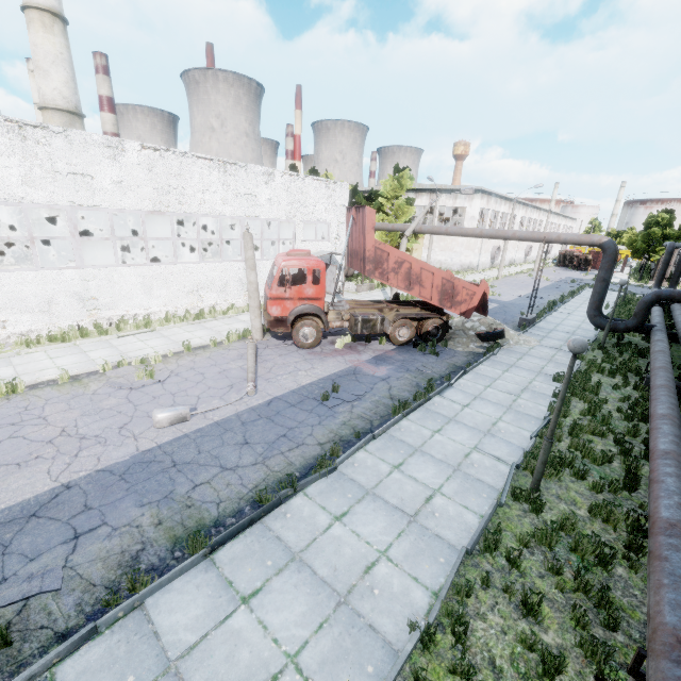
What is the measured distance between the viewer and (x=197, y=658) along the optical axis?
4.21 m

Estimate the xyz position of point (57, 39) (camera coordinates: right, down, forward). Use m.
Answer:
(-20.96, -22.30, 25.27)

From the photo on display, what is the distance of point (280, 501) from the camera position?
21.3ft

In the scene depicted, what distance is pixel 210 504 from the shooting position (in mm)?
6453

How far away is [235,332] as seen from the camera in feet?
49.5

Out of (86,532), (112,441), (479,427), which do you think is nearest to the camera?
(86,532)

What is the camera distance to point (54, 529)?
5.77 metres

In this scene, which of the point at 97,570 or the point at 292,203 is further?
the point at 292,203

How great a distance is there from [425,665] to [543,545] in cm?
334

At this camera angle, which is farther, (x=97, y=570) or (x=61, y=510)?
(x=61, y=510)

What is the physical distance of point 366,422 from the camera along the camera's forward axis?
9438 millimetres

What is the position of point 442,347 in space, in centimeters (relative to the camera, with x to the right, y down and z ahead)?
(473, 32, 1586)

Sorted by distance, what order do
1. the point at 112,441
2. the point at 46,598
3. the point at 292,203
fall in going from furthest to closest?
the point at 292,203
the point at 112,441
the point at 46,598

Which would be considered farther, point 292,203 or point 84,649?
point 292,203

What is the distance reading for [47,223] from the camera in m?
26.8

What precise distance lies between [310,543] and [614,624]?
4.58 meters

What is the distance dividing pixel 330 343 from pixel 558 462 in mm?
9733

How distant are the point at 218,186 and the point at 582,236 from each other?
18.9 meters

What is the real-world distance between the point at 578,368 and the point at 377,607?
1338cm

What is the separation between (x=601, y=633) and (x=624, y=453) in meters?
5.40

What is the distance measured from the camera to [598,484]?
7.29 m

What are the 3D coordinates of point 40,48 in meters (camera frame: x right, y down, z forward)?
(-21.91, -21.36, 24.91)

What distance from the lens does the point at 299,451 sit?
8.09m
